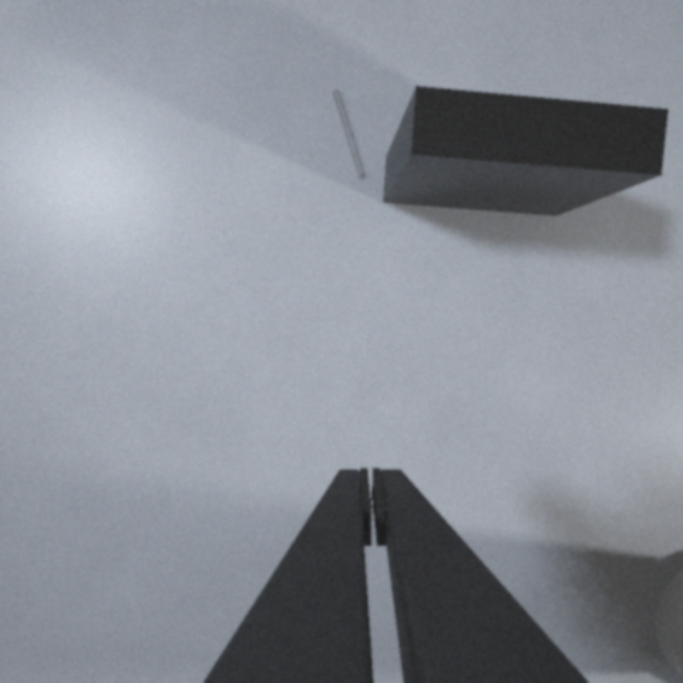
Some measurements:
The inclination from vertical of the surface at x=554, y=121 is 90°.
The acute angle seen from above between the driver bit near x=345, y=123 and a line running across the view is 72°.
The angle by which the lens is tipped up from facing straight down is 5°.
